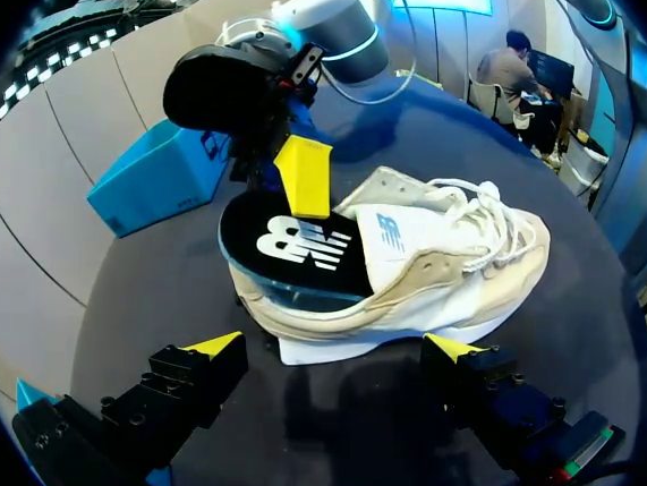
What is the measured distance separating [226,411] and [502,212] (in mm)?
292

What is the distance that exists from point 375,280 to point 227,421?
0.631 ft

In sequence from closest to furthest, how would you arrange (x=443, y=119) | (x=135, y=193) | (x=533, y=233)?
1. (x=533, y=233)
2. (x=135, y=193)
3. (x=443, y=119)

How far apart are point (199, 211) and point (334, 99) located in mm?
532

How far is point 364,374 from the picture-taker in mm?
177

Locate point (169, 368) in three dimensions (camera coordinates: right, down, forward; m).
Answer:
(-0.054, 0.043, 0.062)

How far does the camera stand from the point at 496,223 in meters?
0.142

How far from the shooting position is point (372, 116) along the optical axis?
503 millimetres

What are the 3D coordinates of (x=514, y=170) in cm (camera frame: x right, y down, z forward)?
(32.4, -12.6, 29.8)

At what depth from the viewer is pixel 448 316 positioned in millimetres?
142

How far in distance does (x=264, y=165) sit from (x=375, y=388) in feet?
0.655

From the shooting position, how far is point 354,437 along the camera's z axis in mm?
142

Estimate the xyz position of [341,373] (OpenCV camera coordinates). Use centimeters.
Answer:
(1.4, 11.0, 18.1)

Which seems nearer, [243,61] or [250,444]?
[243,61]

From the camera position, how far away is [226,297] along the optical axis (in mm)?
256

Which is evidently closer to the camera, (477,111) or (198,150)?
(198,150)

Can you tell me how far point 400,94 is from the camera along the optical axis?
0.600 meters

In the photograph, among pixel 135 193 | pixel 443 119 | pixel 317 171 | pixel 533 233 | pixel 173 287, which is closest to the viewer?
pixel 317 171

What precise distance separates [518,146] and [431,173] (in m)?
0.257

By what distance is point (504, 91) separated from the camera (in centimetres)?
110.9

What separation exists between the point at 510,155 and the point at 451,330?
1.250 ft

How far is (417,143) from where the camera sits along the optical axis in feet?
1.273

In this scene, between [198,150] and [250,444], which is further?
[198,150]
